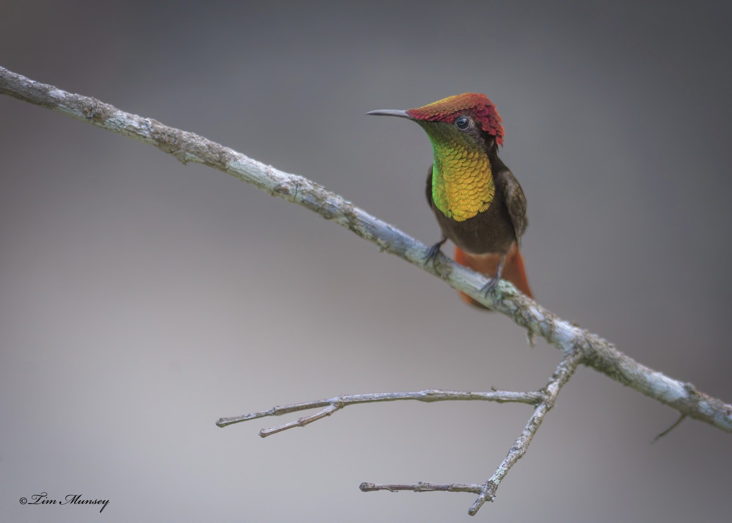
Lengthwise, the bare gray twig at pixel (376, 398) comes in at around 8.4cm.
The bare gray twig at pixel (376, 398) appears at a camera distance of 20.6cm.
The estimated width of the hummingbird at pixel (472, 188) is 2.6cm.
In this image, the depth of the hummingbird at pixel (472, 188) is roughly 23.7cm.
